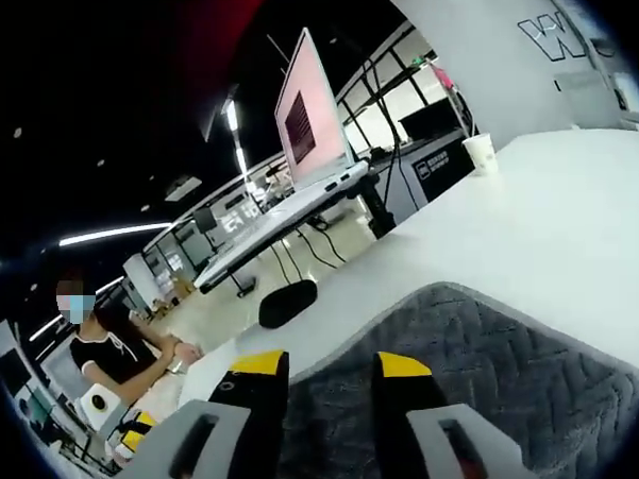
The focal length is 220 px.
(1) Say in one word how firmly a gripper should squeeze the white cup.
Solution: Gently
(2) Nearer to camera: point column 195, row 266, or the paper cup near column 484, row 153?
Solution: the paper cup near column 484, row 153
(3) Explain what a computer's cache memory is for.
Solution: It keeps frequently used data close to the processor so it can be fetched quickly.
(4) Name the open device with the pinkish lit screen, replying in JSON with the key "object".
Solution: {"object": "laptop"}
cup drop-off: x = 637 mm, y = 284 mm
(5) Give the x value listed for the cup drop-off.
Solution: 637 mm
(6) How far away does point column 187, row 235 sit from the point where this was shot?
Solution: 4912 mm
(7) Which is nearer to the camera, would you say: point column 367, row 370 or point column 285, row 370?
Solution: point column 285, row 370
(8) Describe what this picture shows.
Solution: A tilted wide-angle view shows a gripper with yellow-tipped fingers over a grey cloth on a white table, with a laptop, a cup and a seated person in an office-like room.
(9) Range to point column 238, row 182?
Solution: 5086 mm
